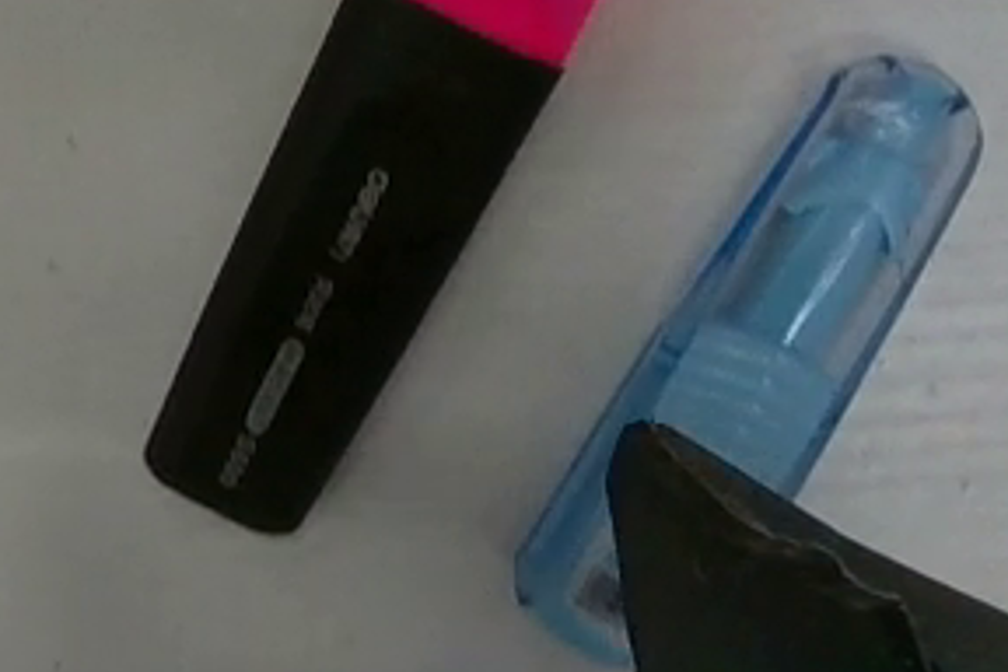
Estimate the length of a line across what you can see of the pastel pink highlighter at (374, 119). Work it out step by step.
Real size ≈ 2.6 cm
Edges: (306, 84), (495, 182)
Size in pixels = √((495 − 306)² + (182 − 84)²) = 213 px
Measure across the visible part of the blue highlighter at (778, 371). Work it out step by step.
Real size ≈ 2.3 cm
Edges: (679, 307), (840, 412)
Size in pixels = √((840 − 679)² + (412 − 307)²) = 192 px
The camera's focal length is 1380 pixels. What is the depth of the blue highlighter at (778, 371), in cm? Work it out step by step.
Distance = focal length × real size / size in pixels = 1380 × 2.3 / 192 = 16.5 cm
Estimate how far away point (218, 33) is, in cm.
17.8
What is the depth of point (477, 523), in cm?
19.1
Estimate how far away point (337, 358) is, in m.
0.17
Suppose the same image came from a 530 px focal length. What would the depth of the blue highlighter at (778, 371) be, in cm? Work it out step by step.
Distance = focal length × real size / size in pixels = 530 × 2.3 / 192 = 6.3 cm
